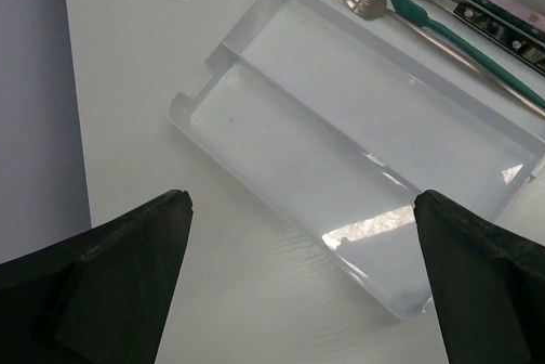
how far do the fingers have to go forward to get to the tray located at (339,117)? 6.5 in ahead.
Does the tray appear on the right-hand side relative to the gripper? yep
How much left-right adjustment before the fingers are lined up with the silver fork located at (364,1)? It's 2.0 in to the right.
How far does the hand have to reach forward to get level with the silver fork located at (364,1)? That'd be 10.1 in.
